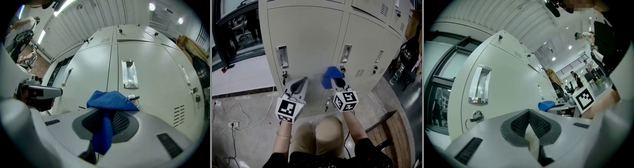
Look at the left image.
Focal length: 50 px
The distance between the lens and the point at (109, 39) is 292 mm.
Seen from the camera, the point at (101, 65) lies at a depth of 193 mm.
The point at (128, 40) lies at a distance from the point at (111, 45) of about 109 mm.
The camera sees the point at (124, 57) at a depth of 182 mm.
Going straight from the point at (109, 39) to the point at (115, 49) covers 174 mm.
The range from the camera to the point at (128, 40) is 228 mm.
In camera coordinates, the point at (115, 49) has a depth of 217 mm.
